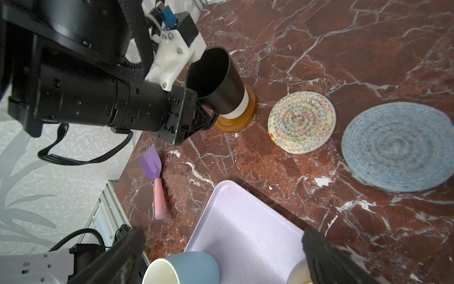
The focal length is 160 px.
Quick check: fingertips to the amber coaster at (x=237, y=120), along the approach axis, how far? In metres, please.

Approx. 0.259 metres.

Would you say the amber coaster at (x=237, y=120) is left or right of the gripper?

The answer is right.

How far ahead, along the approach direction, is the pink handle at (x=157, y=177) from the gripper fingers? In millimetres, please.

Approx. 295 millimetres.

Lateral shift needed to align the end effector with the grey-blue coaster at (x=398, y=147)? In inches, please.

Estimate: 8.8 inches right.

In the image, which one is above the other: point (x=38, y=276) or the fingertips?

In the image, the fingertips are above point (x=38, y=276).

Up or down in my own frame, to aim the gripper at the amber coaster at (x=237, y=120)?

You'd move down.

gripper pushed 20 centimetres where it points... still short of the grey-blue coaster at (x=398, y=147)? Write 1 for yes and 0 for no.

0

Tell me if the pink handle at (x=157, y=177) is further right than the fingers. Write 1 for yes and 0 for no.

0

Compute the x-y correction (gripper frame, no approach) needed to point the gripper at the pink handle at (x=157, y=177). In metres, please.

Move 0.170 metres left and 0.189 metres down.

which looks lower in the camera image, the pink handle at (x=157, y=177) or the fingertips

In the camera image, the fingertips appear lower than the pink handle at (x=157, y=177).

